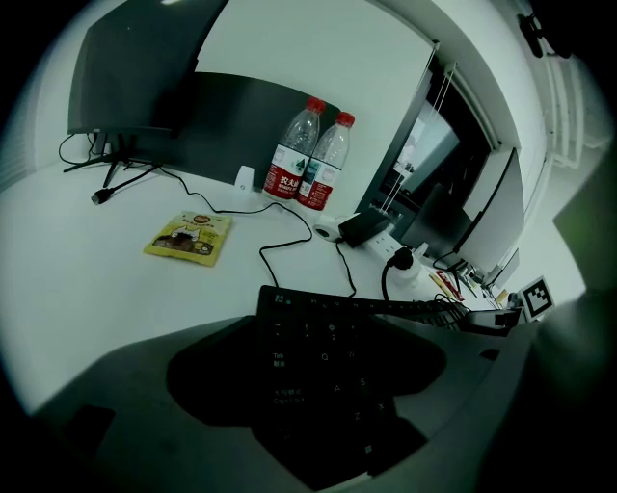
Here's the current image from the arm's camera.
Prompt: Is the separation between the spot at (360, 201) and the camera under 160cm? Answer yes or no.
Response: Yes.

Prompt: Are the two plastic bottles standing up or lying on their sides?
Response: Standing upright

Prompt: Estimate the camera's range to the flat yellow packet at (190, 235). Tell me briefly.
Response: Somewhere near 13.8cm.

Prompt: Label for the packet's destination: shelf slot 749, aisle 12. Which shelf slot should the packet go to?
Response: Shelf slot 749

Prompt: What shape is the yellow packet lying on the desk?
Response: It is roughly rectangular and flat.

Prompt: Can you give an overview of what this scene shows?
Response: A wide-angle view of a white desk in what looks like an office, with monitors, two plastic bottles with red caps, a small yellow packet and some black cables. A black keyboard lies in the foreground, close to the dark gripper. More screens and cluttered items can be seen further along on the right.

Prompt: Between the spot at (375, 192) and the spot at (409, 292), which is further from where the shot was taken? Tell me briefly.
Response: That's the spot at (375, 192).

